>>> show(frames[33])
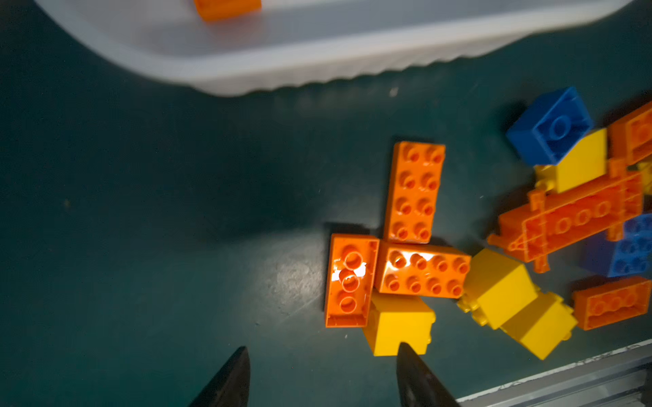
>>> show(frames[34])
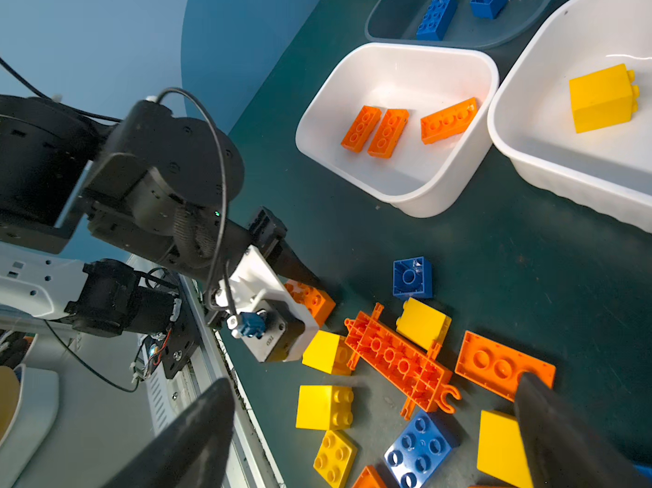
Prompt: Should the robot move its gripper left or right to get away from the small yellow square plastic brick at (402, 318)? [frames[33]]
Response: Left

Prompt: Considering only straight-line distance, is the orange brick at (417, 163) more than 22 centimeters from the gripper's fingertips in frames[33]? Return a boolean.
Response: False

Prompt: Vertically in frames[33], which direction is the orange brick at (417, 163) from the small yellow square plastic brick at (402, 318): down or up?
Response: Up

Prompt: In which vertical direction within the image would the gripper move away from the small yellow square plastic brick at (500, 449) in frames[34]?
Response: Up

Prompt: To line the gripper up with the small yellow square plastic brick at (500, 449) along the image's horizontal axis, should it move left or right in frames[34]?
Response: Right

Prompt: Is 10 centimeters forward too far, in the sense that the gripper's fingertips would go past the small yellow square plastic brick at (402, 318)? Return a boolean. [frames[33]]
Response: True

